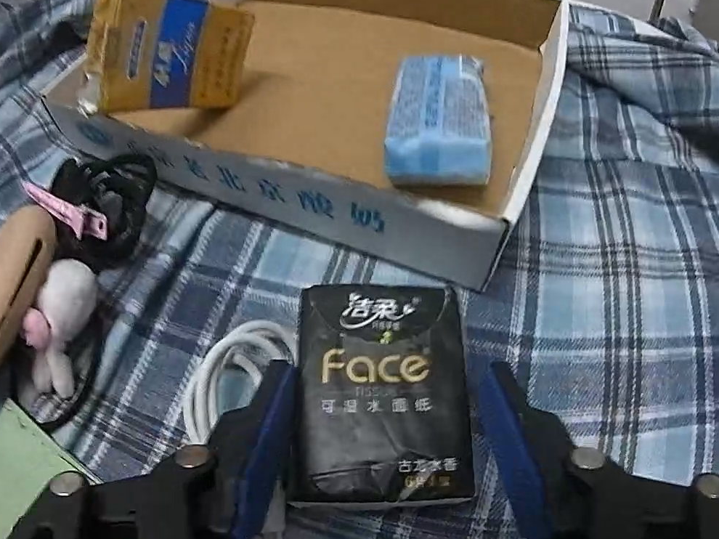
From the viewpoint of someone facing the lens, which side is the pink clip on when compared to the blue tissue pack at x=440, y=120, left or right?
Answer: right
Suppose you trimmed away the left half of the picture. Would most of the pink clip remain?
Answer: no
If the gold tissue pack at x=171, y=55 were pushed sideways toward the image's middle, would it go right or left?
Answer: right
